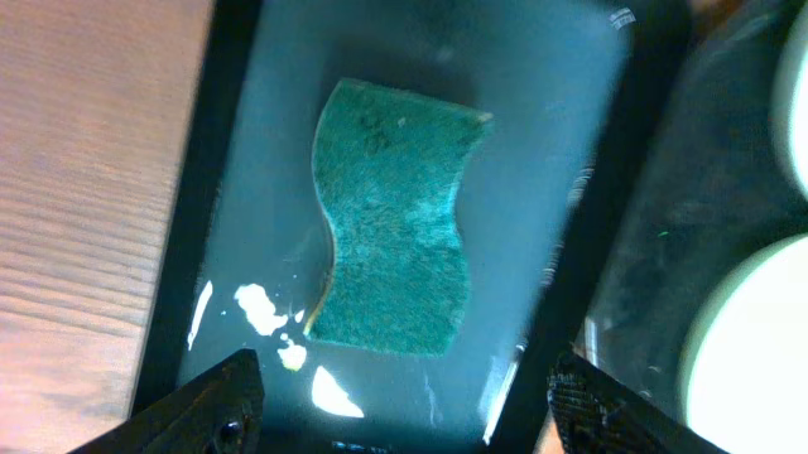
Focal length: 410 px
<question>how far r the fingers from the sponge</question>
<answer>95 millimetres.</answer>
